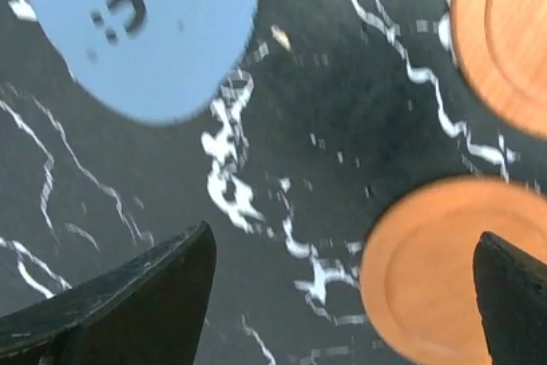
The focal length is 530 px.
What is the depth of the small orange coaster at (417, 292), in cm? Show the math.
Physical size ≈ 8.8 cm
Edge pixels: (388, 341), (541, 195)
Size in the image = √((541 - 388)² + (341 - 195)²) = 211 px
Distance from the camera = focal length × physical size / size in the image = 530 × 8.8 / 211 = 22.1 cm
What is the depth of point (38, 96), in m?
0.203
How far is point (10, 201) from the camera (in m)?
0.221
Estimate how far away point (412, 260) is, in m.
0.207
